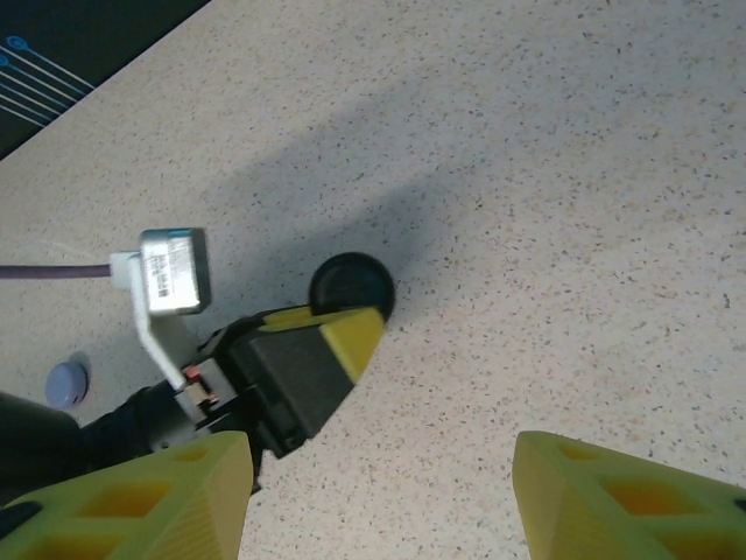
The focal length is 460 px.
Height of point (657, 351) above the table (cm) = 0.0
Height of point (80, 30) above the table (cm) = 5.5
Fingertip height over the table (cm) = 21.4
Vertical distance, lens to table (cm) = 30.2
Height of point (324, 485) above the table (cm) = 0.0
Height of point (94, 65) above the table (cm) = 1.9
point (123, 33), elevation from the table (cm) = 2.6
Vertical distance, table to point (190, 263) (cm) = 15.4
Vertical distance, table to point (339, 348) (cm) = 10.6
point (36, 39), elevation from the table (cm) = 7.6
